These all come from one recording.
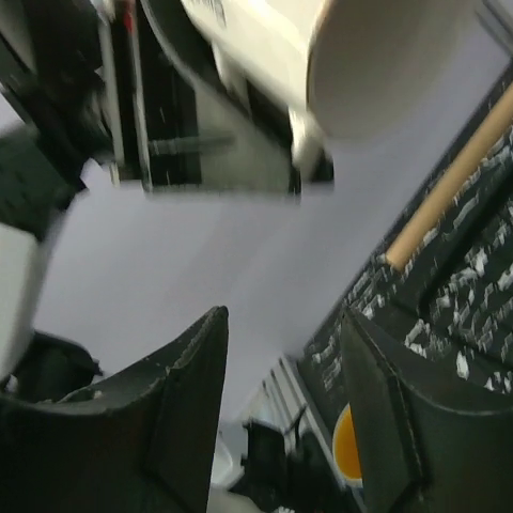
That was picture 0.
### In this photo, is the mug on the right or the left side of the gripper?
right

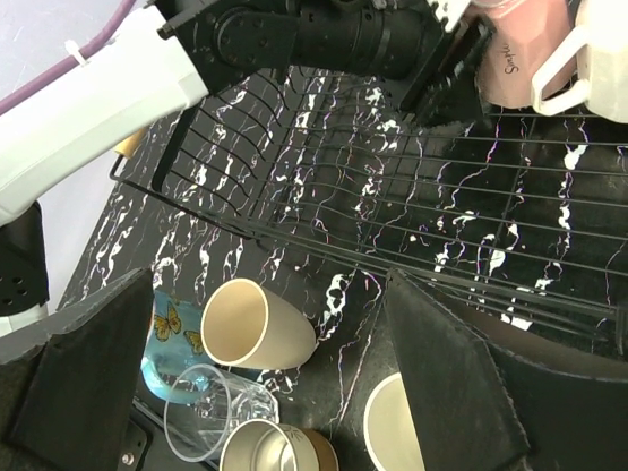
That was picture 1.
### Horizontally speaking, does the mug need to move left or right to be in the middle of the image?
right

